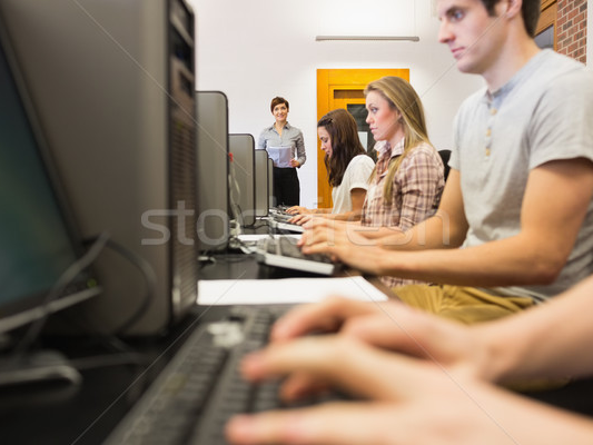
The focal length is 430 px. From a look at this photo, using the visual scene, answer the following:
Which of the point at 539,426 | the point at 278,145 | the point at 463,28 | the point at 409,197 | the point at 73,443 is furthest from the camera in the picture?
the point at 278,145

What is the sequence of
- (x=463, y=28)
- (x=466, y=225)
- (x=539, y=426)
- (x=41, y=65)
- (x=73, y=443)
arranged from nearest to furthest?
1. (x=539, y=426)
2. (x=73, y=443)
3. (x=41, y=65)
4. (x=463, y=28)
5. (x=466, y=225)

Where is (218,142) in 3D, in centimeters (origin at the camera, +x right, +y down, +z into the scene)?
(-22, -23, 122)

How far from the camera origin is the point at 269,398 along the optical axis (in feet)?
0.95

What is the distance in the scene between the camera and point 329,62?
4.85m

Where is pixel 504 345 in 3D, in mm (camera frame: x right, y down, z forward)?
(178, 105, 369)

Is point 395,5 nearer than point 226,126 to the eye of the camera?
No

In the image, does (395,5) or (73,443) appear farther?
(395,5)

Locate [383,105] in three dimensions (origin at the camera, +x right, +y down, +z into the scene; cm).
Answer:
(38, -52, 190)

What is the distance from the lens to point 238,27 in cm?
470

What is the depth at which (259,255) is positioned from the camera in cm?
93

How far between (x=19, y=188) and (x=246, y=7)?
483cm

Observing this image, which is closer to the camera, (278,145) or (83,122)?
(83,122)

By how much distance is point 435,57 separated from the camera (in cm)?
494

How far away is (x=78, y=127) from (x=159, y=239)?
0.57 feet

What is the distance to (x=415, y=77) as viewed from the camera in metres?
4.97

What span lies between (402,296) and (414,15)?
4624 mm

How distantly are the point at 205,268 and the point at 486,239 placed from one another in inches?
26.7

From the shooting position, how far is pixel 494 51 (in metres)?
0.98

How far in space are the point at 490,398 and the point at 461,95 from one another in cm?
545

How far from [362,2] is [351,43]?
454 millimetres

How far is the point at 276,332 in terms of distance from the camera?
352 mm

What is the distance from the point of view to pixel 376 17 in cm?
484
